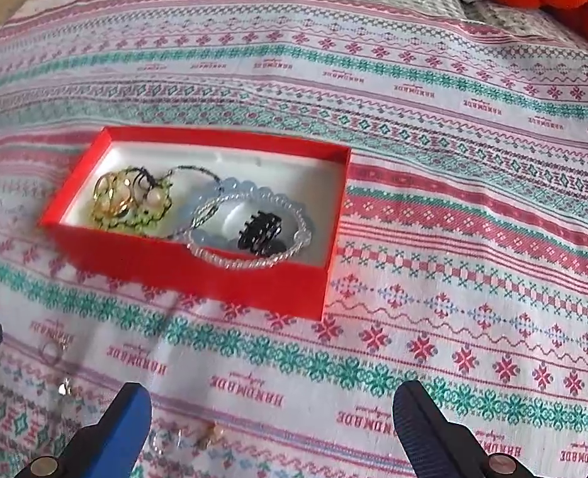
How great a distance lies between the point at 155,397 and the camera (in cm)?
19.9

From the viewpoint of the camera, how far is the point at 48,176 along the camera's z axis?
0.956 feet

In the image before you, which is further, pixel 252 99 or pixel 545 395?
pixel 252 99

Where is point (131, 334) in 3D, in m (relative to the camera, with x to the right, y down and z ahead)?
(-0.100, 0.057, 0.219)

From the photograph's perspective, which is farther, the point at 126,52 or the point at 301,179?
the point at 126,52

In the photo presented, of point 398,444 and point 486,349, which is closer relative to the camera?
point 398,444

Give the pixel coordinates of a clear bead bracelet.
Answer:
[248,235]

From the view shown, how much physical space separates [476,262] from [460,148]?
124mm

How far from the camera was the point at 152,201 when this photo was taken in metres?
0.23

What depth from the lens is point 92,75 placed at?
15.41 inches

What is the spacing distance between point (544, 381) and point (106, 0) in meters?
0.68

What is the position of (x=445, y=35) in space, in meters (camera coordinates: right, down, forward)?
(0.178, -0.242, 0.386)

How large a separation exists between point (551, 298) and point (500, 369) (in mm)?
73

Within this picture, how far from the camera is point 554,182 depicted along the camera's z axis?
0.985 ft

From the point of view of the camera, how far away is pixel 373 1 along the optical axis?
0.43 m

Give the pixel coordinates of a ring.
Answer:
[55, 346]

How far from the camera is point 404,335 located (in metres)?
0.22

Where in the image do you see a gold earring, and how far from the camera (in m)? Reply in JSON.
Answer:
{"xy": [63, 385], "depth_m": 0.197}

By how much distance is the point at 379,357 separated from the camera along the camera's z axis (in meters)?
0.21

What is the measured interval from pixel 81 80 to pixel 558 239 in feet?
1.64

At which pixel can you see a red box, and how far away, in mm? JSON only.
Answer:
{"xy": [182, 261], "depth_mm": 206}
